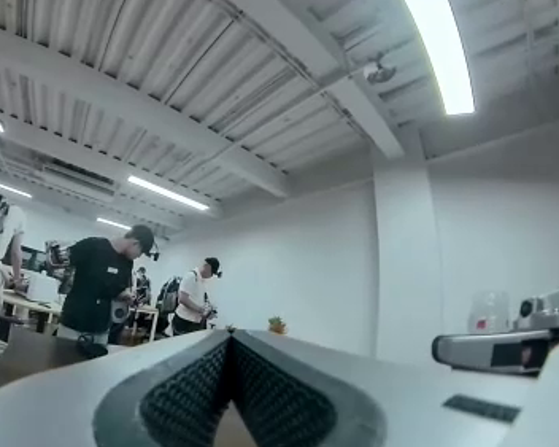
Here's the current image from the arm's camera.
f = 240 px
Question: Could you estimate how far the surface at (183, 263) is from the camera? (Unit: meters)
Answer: Around 4.904 meters

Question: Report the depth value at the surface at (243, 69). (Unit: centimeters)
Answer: Around 183.6 centimeters

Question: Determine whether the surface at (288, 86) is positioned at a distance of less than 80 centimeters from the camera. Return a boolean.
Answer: False

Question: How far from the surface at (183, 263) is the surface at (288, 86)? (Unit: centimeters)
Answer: Around 419.4 centimeters

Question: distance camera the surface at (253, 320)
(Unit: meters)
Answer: Around 3.342 meters

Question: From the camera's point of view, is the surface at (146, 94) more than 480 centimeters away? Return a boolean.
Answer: False

